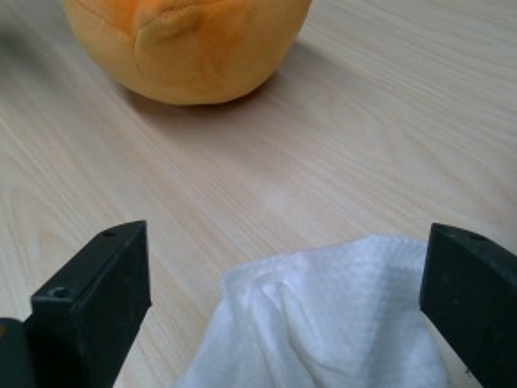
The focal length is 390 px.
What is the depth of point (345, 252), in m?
0.142
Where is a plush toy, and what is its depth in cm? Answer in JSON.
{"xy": [191, 51], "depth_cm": 18.8}
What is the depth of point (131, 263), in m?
0.088
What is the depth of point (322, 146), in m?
0.219
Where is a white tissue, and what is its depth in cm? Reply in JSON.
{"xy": [318, 338], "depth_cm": 13.3}
